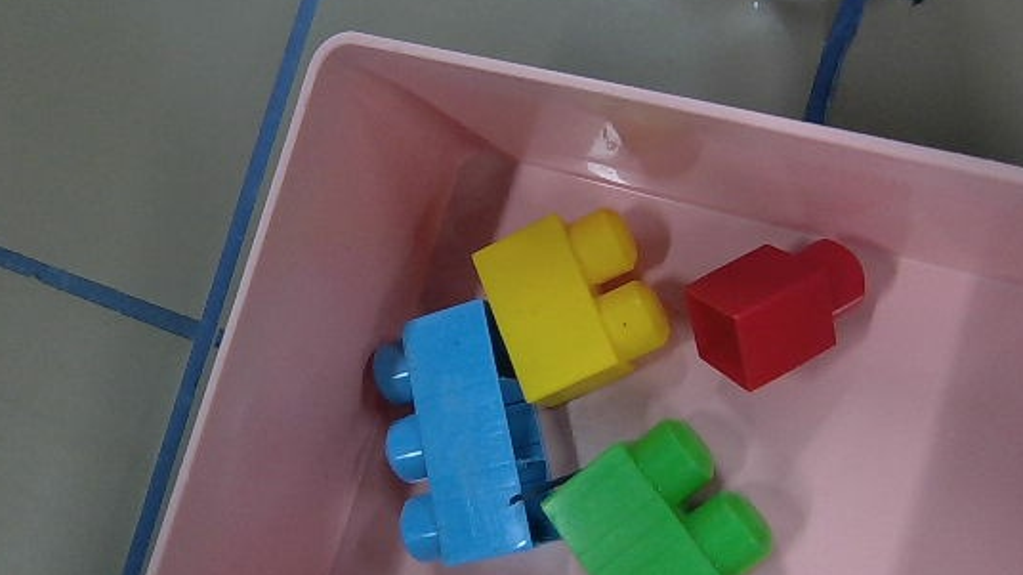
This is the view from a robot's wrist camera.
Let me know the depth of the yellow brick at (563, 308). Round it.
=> That's 33 centimetres.
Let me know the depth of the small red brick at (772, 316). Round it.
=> That's 29 centimetres.
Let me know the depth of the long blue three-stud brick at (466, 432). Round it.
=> That's 33 centimetres.
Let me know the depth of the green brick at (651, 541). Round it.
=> That's 30 centimetres.
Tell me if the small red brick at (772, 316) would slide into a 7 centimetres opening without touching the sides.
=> yes
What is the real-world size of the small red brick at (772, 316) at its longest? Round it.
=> 6 centimetres.
